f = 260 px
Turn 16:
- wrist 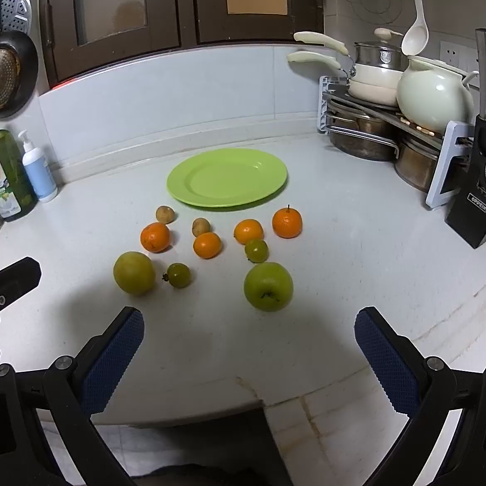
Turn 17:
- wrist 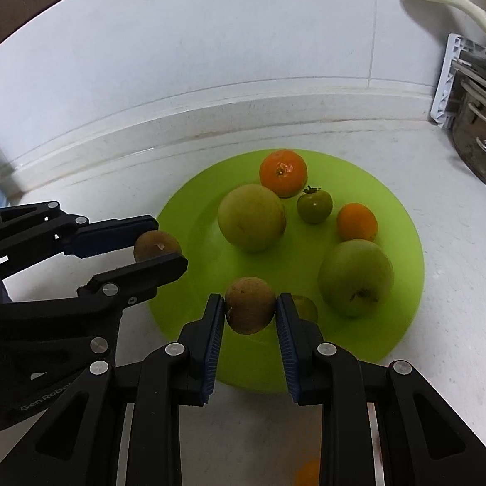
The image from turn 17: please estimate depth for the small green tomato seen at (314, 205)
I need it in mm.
Looks like 200 mm.

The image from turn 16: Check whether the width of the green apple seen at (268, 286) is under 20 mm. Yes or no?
No

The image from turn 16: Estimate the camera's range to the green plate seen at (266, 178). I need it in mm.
It's 458 mm away.

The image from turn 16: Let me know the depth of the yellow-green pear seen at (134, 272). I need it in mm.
259 mm from the camera.

